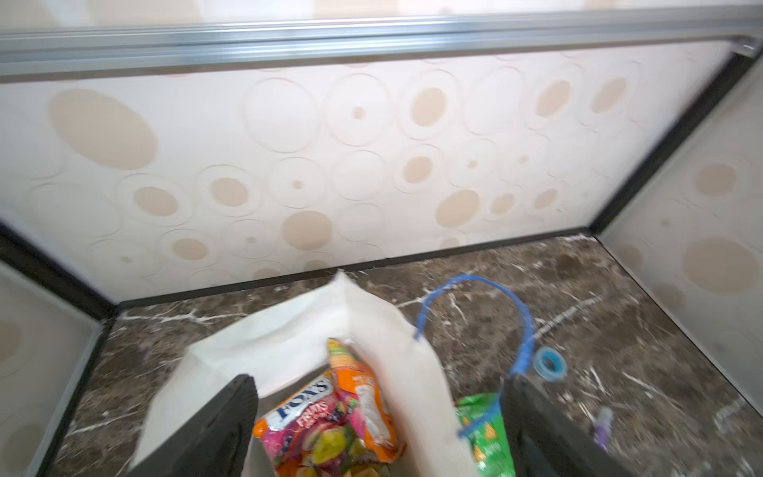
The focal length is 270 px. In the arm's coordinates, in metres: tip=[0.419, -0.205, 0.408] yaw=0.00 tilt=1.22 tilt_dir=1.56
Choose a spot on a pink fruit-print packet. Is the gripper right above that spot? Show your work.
Pink fruit-print packet: at (314, 421)
Going straight down, the gripper lands: below the picture
Error right in the picture ~ -0.069 m
Error up in the picture ~ 0.052 m
Picture right, in the arm's axes = (cos(yaw), sin(yaw)) = (cos(0.00), sin(0.00)) = (1.000, 0.000)
Picture up, in the arm's axes = (-sin(yaw), cos(yaw)) = (0.000, 1.000)
Move = error right * picture right + error up * picture up = -0.069 * (1.000, 0.000) + 0.052 * (0.000, 1.000) = (-0.069, 0.052) m
Goal = tip + move = (0.419, -0.205) + (-0.069, 0.052) = (0.350, -0.153) m
Distance to move = sqrt((-0.069)**2 + 0.052**2) = 0.086 m
Lined up (within 0.02 m)? 0.086 >= 0.02, so no
